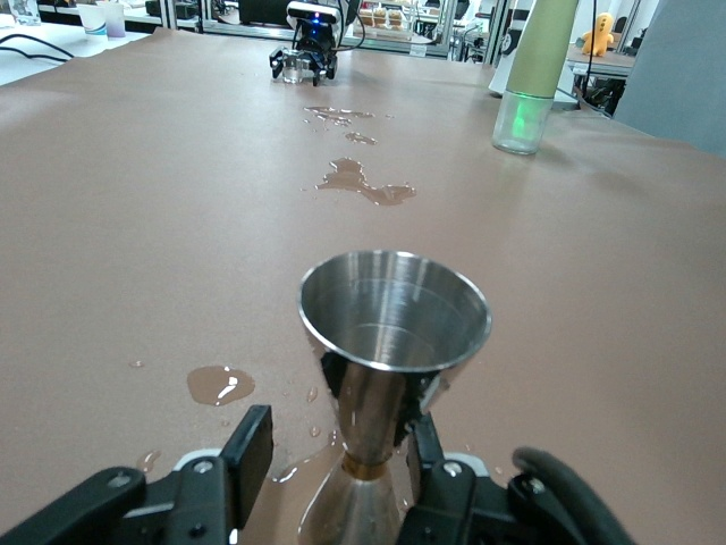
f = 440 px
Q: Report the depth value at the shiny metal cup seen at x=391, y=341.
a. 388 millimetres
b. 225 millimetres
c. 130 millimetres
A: c.
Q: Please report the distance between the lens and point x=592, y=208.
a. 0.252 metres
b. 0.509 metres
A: b.
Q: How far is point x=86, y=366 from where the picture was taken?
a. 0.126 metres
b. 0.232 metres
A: b.
